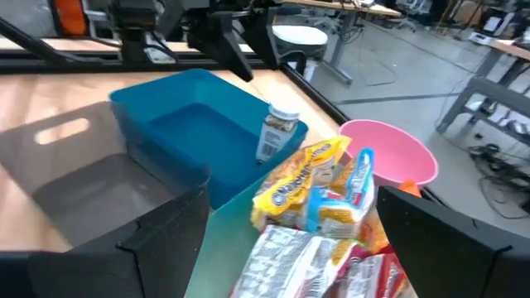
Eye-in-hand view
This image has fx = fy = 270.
Estimate the offset from the camera to the ramen packet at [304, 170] in millimeters, expressed along x right, y down, z forward.
(40, 22, 286)
